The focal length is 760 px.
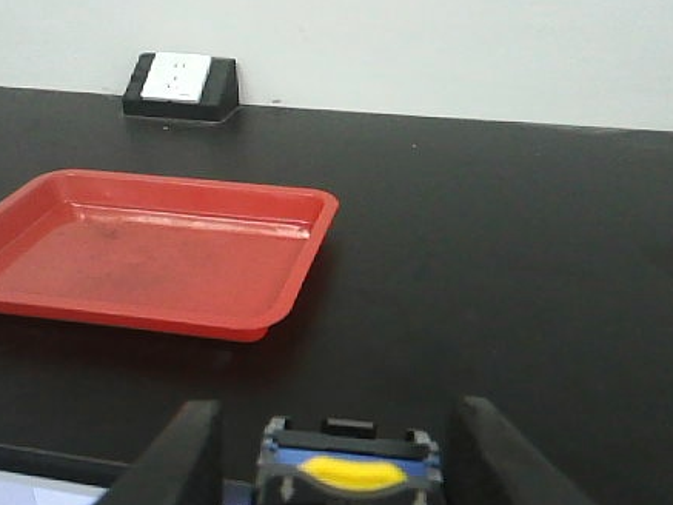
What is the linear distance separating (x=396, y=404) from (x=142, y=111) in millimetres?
713

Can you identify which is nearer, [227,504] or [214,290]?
[227,504]

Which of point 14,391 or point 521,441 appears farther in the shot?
point 14,391

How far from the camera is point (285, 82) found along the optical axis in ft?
3.711

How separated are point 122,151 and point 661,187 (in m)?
0.656

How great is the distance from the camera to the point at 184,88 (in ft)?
3.578

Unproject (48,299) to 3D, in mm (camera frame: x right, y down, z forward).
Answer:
(-228, 37, 605)

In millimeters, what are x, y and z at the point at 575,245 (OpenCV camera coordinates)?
(235, -7, 755)

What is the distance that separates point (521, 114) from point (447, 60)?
0.129 m

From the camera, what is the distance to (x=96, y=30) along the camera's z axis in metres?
1.155

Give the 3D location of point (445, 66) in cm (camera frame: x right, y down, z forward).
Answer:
(15.2, -25.9, 107.2)

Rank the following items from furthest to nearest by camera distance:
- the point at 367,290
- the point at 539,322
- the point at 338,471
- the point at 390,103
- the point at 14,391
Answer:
the point at 390,103 > the point at 367,290 > the point at 539,322 > the point at 14,391 > the point at 338,471

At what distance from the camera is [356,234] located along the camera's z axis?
30.42 inches

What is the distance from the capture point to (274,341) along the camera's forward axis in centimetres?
60.8

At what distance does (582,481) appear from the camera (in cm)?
47.6

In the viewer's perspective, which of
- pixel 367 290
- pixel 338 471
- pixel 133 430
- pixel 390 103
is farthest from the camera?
pixel 390 103

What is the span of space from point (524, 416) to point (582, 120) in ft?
2.131

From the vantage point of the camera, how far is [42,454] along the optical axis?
19.67 inches

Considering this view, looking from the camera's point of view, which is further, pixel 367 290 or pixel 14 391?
pixel 367 290

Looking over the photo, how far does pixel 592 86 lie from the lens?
104.5 centimetres

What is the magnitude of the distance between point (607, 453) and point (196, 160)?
62.2cm

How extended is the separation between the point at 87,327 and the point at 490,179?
1.632ft

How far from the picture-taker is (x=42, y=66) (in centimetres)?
120.2
